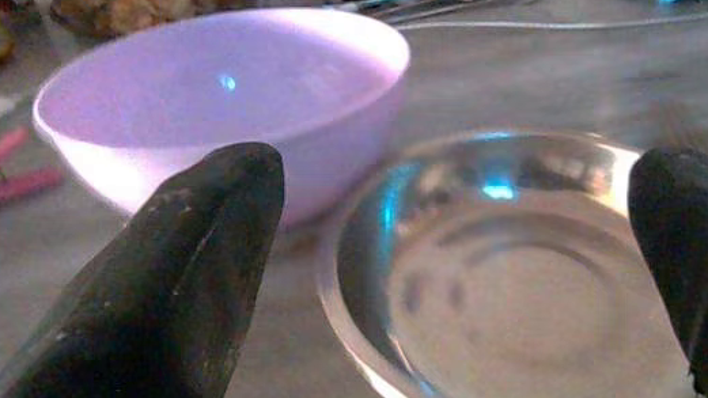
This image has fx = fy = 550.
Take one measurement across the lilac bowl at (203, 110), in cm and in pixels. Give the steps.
Actual size ≈ 12.4 cm
Edge pixels: (33, 100), (392, 122)
Size in pixels = sqrt((392 - 33)^2 + (122 - 100)^2) = 360 px
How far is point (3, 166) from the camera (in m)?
0.255
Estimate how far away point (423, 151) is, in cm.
21.0
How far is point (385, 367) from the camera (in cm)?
13.6
